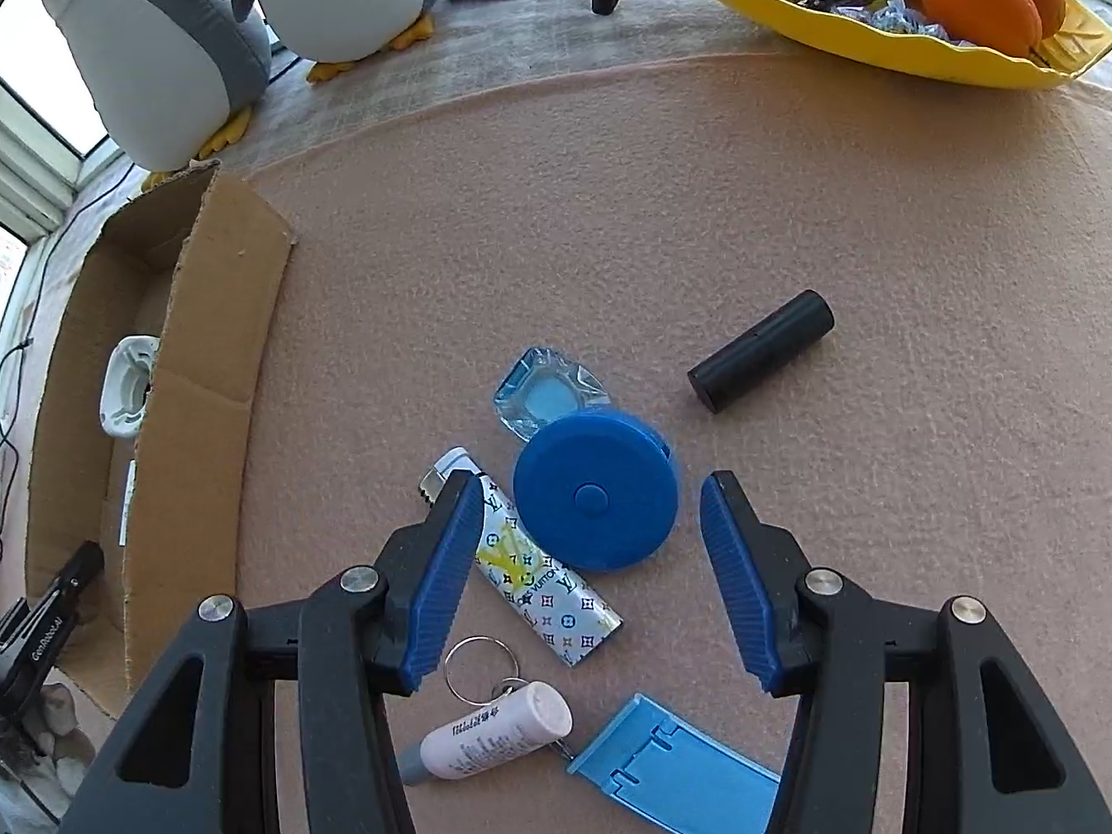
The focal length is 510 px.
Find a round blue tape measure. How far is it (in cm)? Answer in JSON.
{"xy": [597, 496], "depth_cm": 14.3}
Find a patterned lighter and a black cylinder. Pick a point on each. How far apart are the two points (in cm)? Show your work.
Patterned lighter: pixel (547, 595), depth ≈ 14.5 cm
Black cylinder: pixel (762, 347), depth ≈ 15.6 cm
Offset across the image ≈ 10.3 cm
Depth offset = 15.6 − 14.5 = 1.1 cm
Total distance = √(offset across the image² + depth offset²) = √(10.3² + 1.1²) = 10.4 cm
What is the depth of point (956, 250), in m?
0.168
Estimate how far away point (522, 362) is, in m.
0.170
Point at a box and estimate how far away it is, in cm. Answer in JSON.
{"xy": [200, 355], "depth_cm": 16.7}
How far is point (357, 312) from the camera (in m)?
0.211
